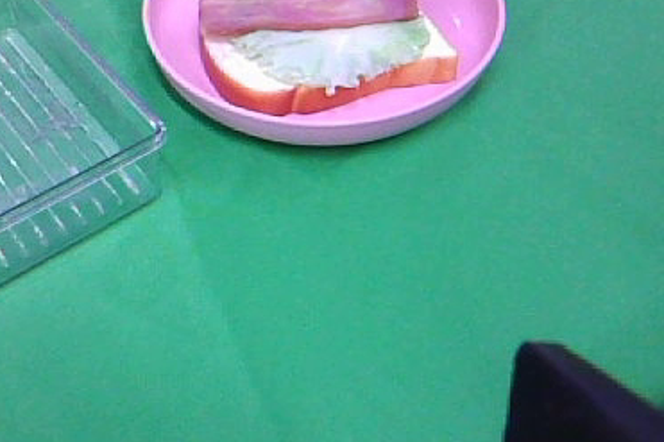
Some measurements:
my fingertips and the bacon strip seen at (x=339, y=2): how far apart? 41.9cm.
